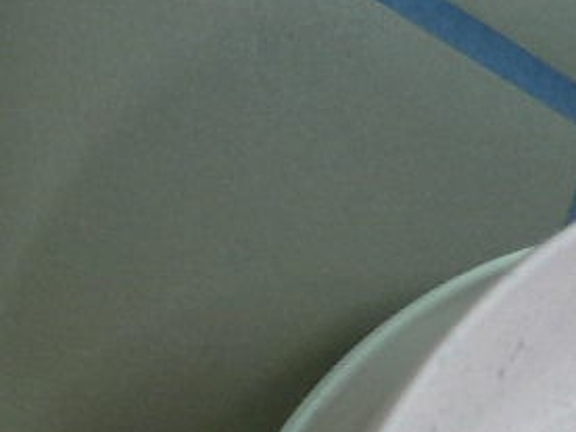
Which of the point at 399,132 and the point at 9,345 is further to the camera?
the point at 399,132

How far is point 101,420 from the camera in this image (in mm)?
204

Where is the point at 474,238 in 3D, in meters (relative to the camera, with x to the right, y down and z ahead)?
(0.047, 0.006, 0.251)

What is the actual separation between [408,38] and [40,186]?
0.321ft

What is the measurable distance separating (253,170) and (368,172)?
0.099 feet

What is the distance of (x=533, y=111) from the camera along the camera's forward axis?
262 millimetres

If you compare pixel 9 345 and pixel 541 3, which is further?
pixel 541 3

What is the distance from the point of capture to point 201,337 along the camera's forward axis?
215 mm

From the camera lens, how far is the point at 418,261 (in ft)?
0.797

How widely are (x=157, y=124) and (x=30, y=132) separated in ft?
0.093

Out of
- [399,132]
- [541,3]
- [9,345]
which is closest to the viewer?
[9,345]

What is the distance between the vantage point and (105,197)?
0.207 m

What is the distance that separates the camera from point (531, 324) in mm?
193

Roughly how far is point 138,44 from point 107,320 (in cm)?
6.0

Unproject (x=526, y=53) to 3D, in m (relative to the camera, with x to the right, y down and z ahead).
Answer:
(0.060, -0.041, 0.261)

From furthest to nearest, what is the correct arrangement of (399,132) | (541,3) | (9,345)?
(541,3) → (399,132) → (9,345)

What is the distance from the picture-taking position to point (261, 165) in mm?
225

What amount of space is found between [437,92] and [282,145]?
4.5 cm

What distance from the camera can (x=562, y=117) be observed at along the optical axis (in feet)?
0.873

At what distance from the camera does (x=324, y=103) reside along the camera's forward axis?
0.765 ft

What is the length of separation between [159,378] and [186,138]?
0.053 m

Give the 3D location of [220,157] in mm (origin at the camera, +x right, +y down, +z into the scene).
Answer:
(-15, -13, 220)
